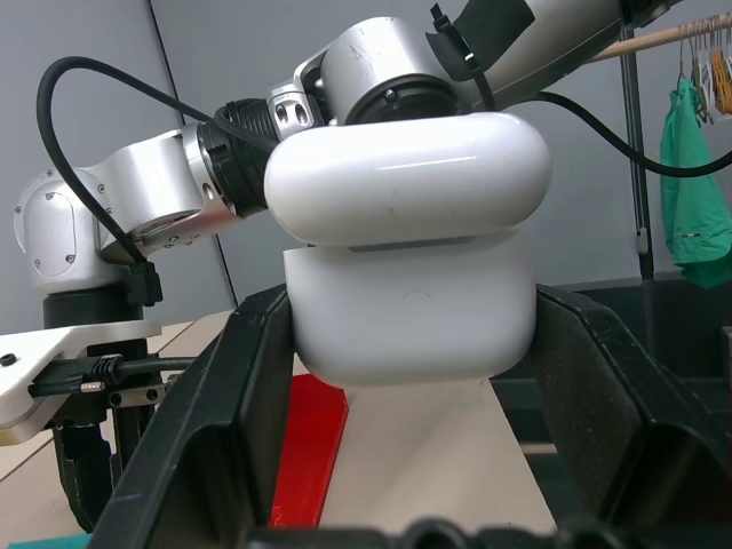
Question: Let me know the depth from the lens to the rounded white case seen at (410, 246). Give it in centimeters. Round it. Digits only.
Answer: 9

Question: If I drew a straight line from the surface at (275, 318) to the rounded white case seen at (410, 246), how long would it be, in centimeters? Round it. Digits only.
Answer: 3

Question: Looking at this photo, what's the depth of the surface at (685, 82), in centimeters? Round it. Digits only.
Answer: 83

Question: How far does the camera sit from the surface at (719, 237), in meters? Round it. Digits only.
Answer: 0.71

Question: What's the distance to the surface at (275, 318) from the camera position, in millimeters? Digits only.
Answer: 83

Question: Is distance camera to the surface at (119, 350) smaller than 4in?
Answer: No.

